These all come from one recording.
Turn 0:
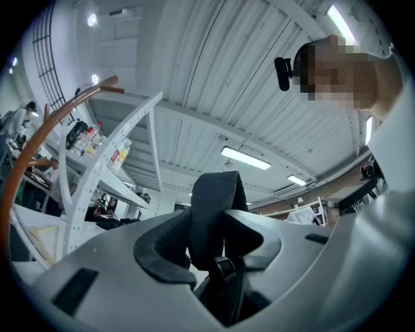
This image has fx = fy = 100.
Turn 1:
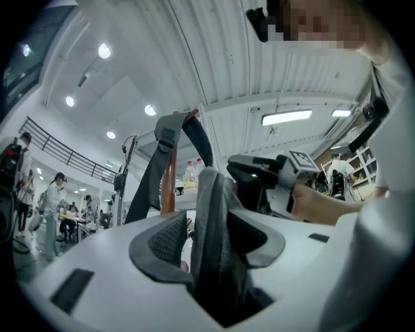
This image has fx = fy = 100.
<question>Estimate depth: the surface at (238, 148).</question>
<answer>about 2.77 meters</answer>
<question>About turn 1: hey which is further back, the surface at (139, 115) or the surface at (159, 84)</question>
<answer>the surface at (139, 115)</answer>
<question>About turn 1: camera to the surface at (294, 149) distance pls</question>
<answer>about 2.78 meters</answer>
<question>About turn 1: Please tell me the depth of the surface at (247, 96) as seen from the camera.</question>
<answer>about 1.31 meters</answer>
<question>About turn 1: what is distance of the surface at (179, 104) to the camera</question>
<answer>about 1.33 meters</answer>
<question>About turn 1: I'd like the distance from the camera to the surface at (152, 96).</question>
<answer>about 1.04 meters</answer>
